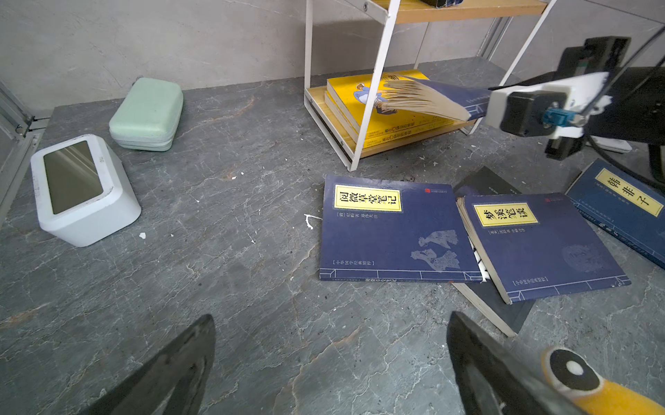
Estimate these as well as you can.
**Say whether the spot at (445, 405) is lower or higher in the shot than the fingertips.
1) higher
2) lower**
2) lower

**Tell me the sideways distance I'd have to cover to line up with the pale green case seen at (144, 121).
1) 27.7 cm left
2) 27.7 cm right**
1) 27.7 cm left

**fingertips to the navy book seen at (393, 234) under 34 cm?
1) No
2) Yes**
2) Yes

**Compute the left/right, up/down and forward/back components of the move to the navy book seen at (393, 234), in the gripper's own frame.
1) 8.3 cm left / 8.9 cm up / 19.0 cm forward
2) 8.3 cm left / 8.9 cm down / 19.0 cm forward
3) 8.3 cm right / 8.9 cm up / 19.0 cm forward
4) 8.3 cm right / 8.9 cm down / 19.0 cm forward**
4) 8.3 cm right / 8.9 cm down / 19.0 cm forward

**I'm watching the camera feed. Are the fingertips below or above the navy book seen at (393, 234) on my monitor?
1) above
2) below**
2) below

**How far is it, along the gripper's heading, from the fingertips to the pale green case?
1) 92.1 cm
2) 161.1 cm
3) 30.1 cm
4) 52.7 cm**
3) 30.1 cm

